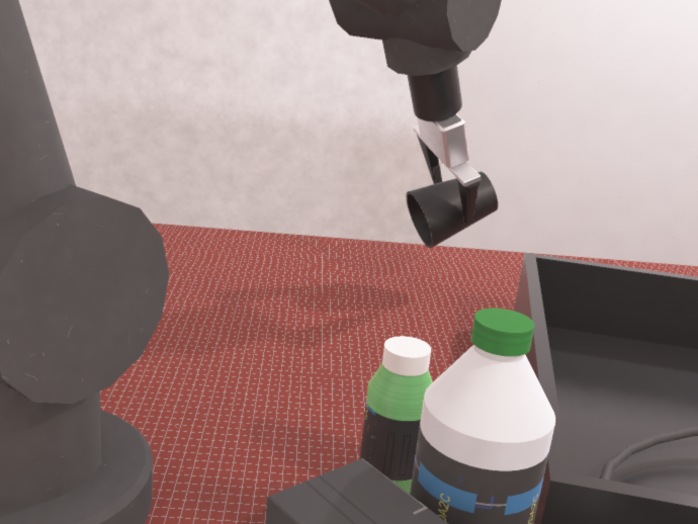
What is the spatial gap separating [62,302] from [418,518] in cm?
20.2

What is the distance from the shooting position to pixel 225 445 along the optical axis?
553mm

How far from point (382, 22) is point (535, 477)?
426 millimetres

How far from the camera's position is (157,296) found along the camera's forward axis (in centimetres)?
42.6

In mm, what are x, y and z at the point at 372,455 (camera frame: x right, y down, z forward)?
(16, 127, 509)

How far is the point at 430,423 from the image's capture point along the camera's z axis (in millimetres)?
400

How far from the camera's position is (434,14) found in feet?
2.086

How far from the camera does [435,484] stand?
401 mm

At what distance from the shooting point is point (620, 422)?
632 mm

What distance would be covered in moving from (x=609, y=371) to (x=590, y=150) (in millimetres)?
1298

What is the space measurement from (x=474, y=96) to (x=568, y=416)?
1335 millimetres

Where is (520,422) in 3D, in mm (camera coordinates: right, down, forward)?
(84, 79, 383)

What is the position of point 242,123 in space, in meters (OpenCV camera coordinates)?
(-0.389, -0.503, 2.834)

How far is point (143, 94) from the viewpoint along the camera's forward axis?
278.4cm

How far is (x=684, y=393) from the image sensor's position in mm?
691

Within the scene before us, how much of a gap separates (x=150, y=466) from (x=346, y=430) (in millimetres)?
168

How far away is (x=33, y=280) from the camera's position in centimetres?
35.6
